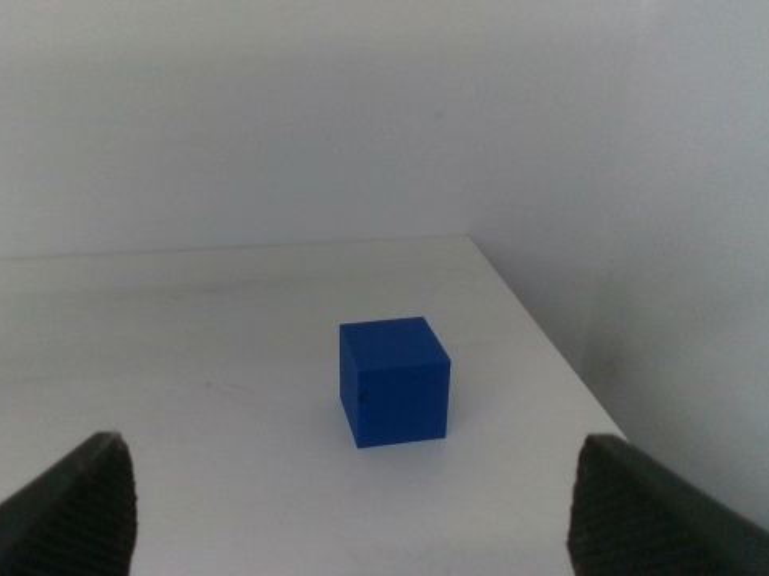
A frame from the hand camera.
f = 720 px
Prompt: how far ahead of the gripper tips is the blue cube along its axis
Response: ~9.7 in

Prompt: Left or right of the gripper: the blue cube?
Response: right

